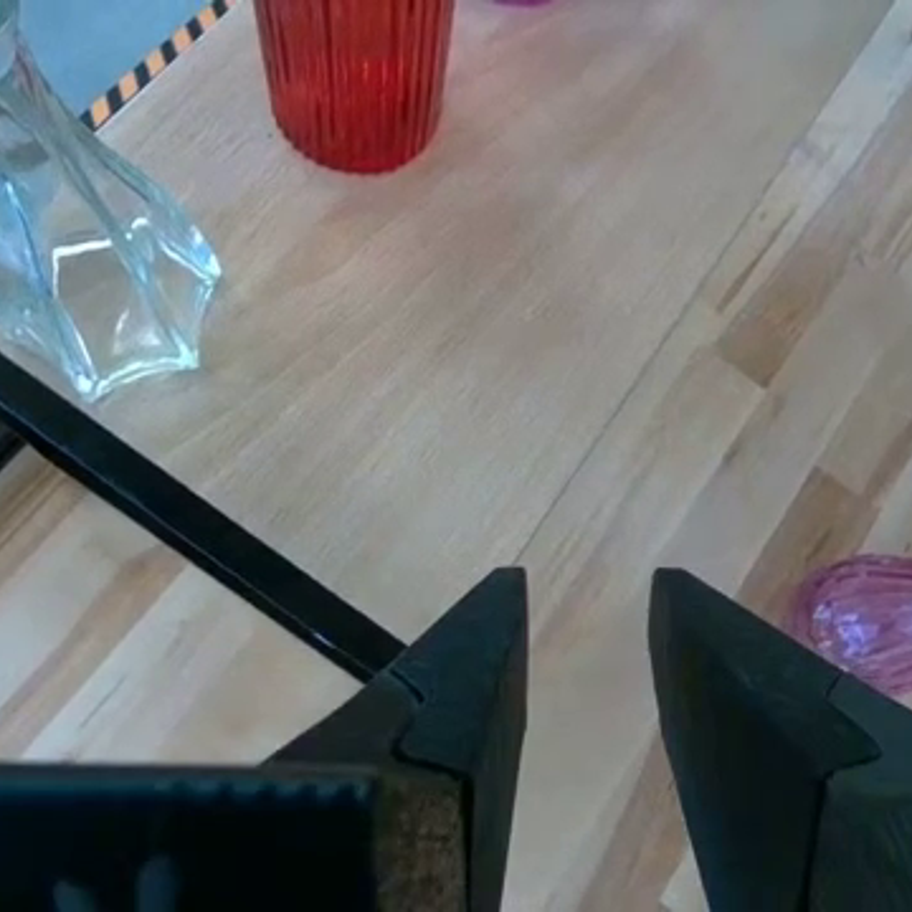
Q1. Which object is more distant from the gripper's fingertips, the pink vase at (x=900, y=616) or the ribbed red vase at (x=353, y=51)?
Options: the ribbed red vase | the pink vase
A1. the pink vase

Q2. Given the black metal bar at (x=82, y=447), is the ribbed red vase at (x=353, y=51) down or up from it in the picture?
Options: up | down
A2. up

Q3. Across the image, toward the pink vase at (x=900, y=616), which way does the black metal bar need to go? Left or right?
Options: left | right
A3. right

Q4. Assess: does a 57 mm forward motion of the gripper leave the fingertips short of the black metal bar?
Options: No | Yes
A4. Yes

